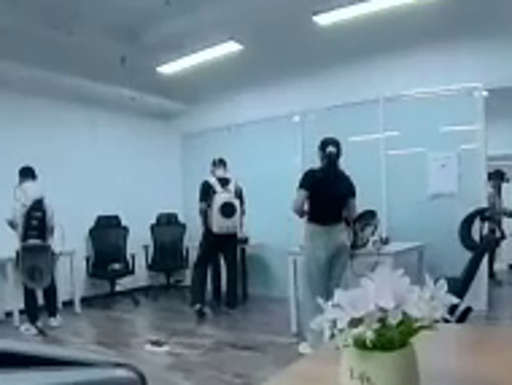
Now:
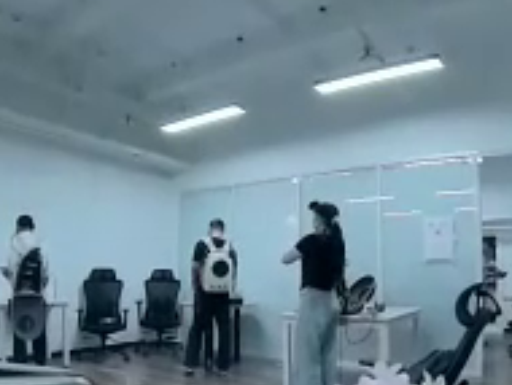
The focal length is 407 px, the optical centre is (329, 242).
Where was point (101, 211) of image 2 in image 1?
[101, 157]
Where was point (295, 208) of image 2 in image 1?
[297, 147]
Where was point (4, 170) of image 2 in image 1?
[0, 122]
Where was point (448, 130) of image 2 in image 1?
[452, 61]
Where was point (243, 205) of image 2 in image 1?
[245, 145]
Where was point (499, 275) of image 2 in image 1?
[505, 214]
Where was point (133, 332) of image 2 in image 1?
[141, 277]
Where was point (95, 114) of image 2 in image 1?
[90, 59]
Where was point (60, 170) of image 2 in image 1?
[57, 119]
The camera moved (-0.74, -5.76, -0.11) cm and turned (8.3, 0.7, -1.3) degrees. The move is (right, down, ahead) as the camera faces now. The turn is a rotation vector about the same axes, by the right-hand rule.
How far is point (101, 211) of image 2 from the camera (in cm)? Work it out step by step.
In image 1: (101, 157)
Lens distortion: too large to triangulate
Depth by eye ~ 506.6 cm
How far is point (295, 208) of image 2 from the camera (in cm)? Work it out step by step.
In image 1: (297, 147)
Lens distortion: small
Without the rotation = (297, 147) rotated by (-8.3, -0.7, 1.3) degrees = (294, 207)
Parallax in x = 294 - 295 = -1 px, too small to triangulate
Depth by eye ~ 501.9 cm
